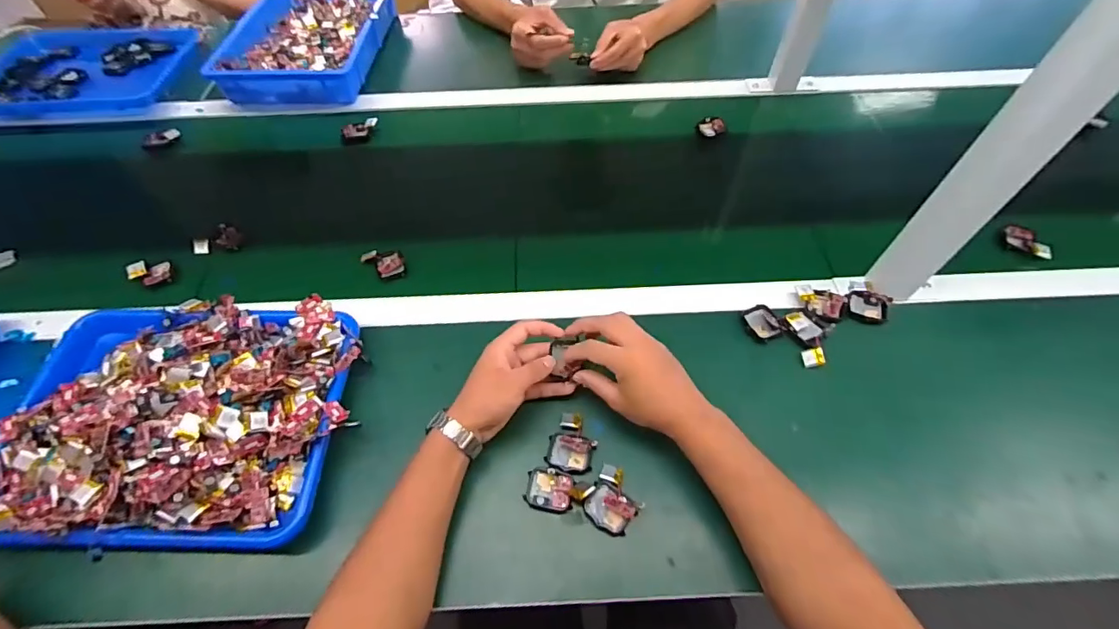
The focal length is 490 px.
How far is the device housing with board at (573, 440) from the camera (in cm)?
51.0
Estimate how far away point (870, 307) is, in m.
0.58
